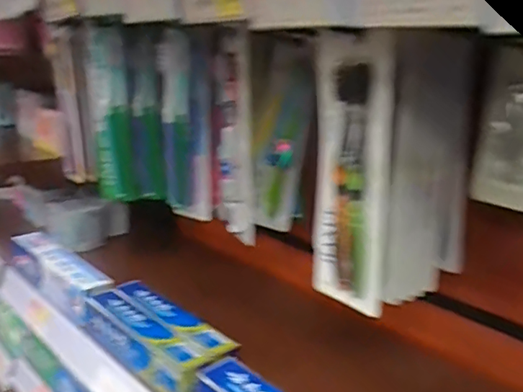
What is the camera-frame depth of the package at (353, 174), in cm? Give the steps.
Edges: (357, 34), (351, 308)
Real size parallel to the image plane ≈ 21.4 cm
Size in the image = sqrt((357 - 351)^2 + (308 - 34)^2) = 274 px
Focal length ≈ 550 px
Distance from the camera = focal length * real size / size in the image = 550 * 21.4 / 274 = 43.0 cm
